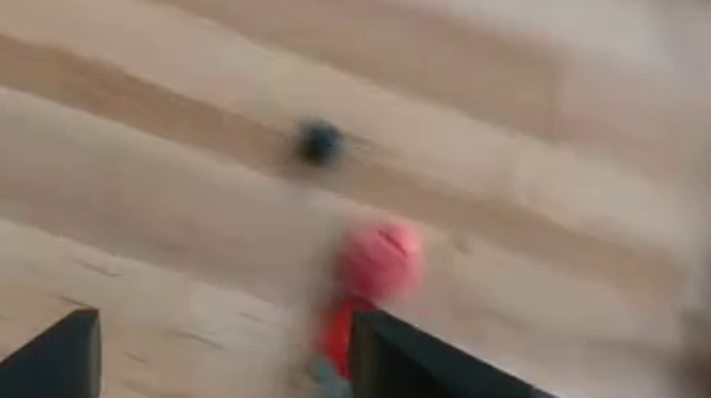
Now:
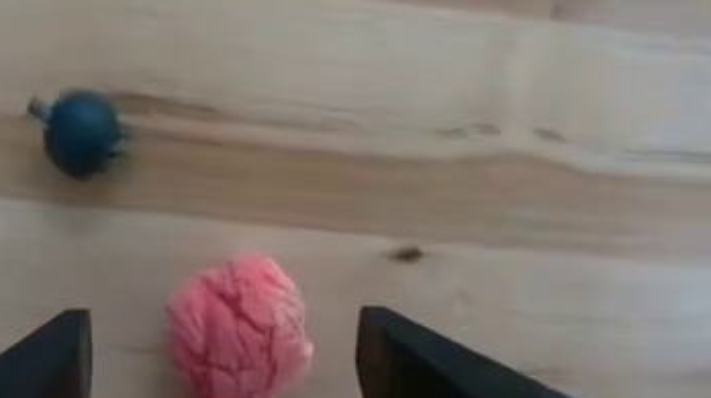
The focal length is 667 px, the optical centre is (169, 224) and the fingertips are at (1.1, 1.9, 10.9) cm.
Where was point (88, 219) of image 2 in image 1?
[306, 190]
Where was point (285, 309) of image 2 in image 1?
[411, 256]
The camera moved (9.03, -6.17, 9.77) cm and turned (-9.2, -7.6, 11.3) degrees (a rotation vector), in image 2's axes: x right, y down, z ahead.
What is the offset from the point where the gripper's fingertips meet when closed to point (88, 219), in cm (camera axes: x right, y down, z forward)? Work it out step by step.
Match in image 1: (306, 190)
Lens distortion: small
Corrected for the turn = (306, 190) rotated by (9.2, 7.6, -11.3) degrees = (385, 41)
Disparity in x = 385 - 88 = 297 px
Pixels from centre = 385 - 169 = 216 px
Depth = (focal length * move right - pixels from centre * move ahead) / disparity = (667 * 9.03 - 216 * 9.77) / 297 = (6023.01 - 2110.32) / 297 = 3912.69 / 297 = 13.2 cm
Right of the camera = (x - centre x) * depth / focal length = (88 - 169) * 13.2 / 667 = -1.6 cm
Down from the camera = (y - centre y) * depth / focal length = (219 - 224) * 13.2 / 667 = -0.1 cm
From the fingertips = (right, down, depth) - fingertips = (-1.6, -0.1, 13.2) - (1.1, 1.9, 10.9) = (-2.7, -2.0, 2.3) cm
Between the fingers? no
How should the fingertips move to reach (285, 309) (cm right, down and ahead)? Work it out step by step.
Match in image 1: (411, 256)
Lens distortion: small
Corrected for the turn = (411, 256) rotated by (9.2, 7.6, -11.3) degrees = (511, 87)
Disparity in x = 511 - 285 = 226 px
Pixels from centre = 511 - 169 = 342 px
Depth = (focal length * move right - pixels from centre * move ahead) / disparity = (667 * 9.03 - 342 * 9.77) / 226 = (6023.01 - 3341.34) / 226 = 2681.67 / 226 = 11.9 cm
Right of the camera = (x - centre x) * depth / focal length = (285 - 169) * 11.9 / 667 = 2.1 cm
Down from the camera = (y - centre y) * depth / focal length = (309 - 224) * 11.9 / 667 = 1.5 cm
From the fingertips = (right, down, depth) - fingertips = (2.1, 1.5, 11.9) - (1.1, 1.9, 10.9) = (1.0, -0.4, 1.0) cm
Between the fingers? maybe
